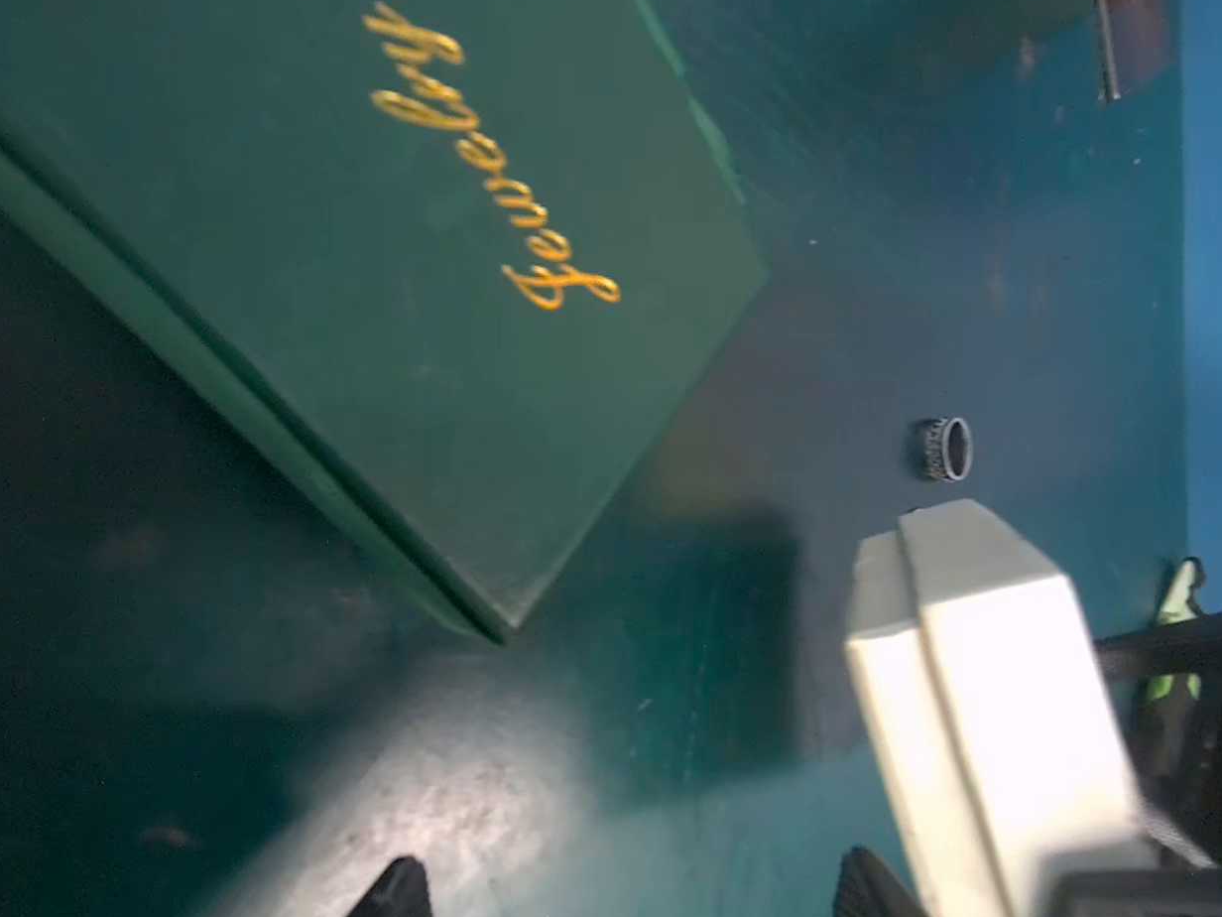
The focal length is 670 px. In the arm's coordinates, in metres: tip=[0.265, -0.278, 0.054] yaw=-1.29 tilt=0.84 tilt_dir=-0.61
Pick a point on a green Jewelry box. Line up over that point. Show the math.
Green Jewelry box: at (311, 91)
Going straight down, the gripper lands at: (491, 757)
Error right in the image ≈ -0.043 m
Error up in the image ≈ 0.090 m
Image right, in the arm's axes = (cos(yaw), sin(yaw)) = (cos(-1.29), sin(-1.29)) = (0.277, -0.961)
Image up, in the arm's axes = (-sin(yaw), cos(yaw)) = (0.961, 0.277)
Move = error right × image right + error up × image up = -0.043 × (0.277, -0.961) + 0.090 × (0.961, 0.277) = (0.075, 0.066) m
Target = tip + move = (0.265, -0.278) + (0.075, 0.066) = (0.340, -0.212) m
Length of the move = √(0.075² + 0.066²) = 0.100 m
Lined up to begin with (within 0.02 m)? 0.100 ≥ 0.02, so no
